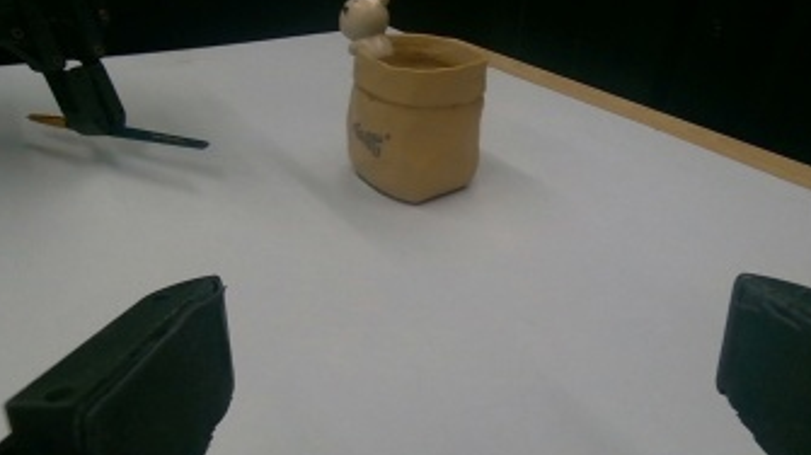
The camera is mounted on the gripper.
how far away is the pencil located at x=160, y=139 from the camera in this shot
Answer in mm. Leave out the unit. 332
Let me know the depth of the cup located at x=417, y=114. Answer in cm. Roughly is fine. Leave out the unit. 28
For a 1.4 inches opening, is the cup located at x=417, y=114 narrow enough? No.
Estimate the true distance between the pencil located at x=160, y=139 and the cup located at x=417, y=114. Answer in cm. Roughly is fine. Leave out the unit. 17
